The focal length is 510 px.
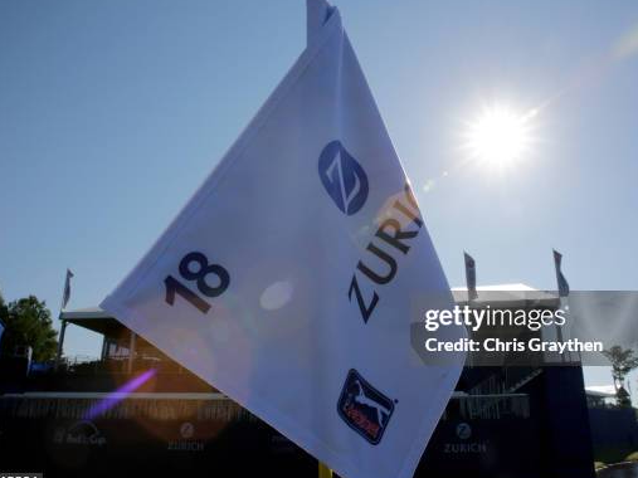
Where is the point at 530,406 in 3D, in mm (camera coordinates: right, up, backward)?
(8670, -6882, -20687)

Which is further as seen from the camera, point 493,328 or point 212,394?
point 493,328

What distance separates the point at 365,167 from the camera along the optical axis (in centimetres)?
308

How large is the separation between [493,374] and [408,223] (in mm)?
24395

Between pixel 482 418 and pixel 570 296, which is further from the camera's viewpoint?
pixel 570 296

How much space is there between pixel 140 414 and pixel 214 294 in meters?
20.4

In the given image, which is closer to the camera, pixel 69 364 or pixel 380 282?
pixel 380 282

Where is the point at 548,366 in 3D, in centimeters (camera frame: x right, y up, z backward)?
(972, -541, -2139)

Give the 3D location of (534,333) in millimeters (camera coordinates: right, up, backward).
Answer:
(11518, -5078, -27020)

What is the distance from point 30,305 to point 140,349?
30804 mm

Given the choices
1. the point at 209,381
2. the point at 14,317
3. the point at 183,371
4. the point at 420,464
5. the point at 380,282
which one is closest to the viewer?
the point at 209,381

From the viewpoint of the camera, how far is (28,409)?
21.2m

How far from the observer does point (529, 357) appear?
24523 mm

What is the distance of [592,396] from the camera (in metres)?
64.3

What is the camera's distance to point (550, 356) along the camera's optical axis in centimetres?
2247

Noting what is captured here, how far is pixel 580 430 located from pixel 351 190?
22.1 metres

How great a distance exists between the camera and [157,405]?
67.5 ft

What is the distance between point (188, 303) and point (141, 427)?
20389 millimetres

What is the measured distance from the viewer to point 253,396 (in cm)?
229

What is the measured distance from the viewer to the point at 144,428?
20.4 metres

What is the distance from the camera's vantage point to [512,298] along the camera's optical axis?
2599 cm

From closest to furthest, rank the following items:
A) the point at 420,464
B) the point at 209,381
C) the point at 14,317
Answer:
the point at 209,381
the point at 420,464
the point at 14,317

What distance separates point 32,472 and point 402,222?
23052 mm
